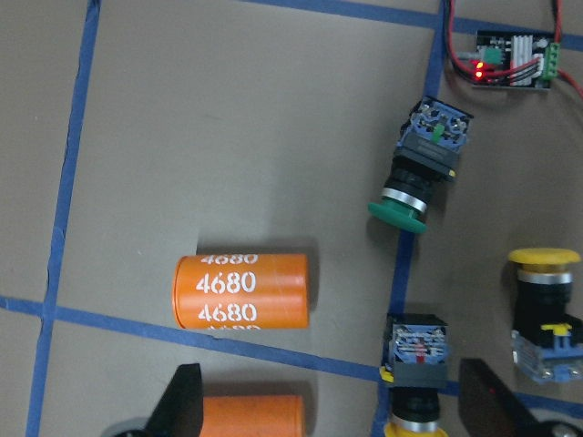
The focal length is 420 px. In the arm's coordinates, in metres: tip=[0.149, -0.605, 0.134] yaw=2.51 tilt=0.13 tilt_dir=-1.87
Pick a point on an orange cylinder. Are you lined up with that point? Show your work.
Orange cylinder: at (251, 290)
Spot straight below the gripper: (322, 305)
Error right in the image ≈ -0.041 m
Error up in the image ≈ 0.017 m
Image right, in the arm's axes = (cos(yaw), sin(yaw)) = (cos(2.51), sin(2.51)) = (-0.807, 0.590)
Image up, in the arm's axes = (-sin(yaw), cos(yaw)) = (-0.590, -0.807)
Move = error right · image right + error up · image up = -0.041 · (-0.807, 0.590) + 0.017 · (-0.590, -0.807) = (0.023, -0.038) m
Target = tip + move = (0.149, -0.605) + (0.023, -0.038) = (0.172, -0.643) m
Length of the move = √(0.023² + (-0.038)²) = 0.044 m
Lined up (within 0.02 m)? 0.044 ≥ 0.02, so no
